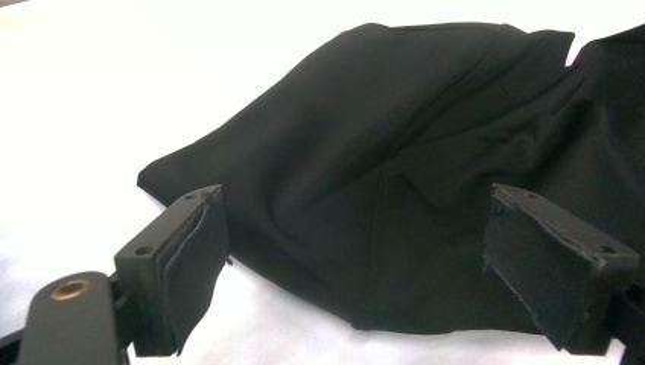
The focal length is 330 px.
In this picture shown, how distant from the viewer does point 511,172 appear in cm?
17.8

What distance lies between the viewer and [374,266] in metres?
0.135

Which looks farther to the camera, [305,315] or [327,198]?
[327,198]

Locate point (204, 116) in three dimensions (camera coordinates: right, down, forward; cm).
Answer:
(-6.9, -3.9, 19.4)

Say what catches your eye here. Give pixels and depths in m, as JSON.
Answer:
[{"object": "cloth", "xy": [381, 114], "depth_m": 0.184}]

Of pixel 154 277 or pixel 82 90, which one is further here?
pixel 82 90

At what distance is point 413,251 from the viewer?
0.143m

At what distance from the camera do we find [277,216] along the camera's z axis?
0.497ft

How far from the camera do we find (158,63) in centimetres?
21.7

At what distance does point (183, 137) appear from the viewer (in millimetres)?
185

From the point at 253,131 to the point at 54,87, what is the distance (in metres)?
0.132

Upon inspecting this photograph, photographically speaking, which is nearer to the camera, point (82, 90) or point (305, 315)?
point (305, 315)

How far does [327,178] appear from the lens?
166 mm

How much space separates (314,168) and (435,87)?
3.47 inches

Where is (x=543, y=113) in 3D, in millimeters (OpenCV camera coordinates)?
(138, -42, 202)

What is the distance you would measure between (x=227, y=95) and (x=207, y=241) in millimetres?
144

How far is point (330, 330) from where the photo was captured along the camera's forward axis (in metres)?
0.135

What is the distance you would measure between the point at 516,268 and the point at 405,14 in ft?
0.802
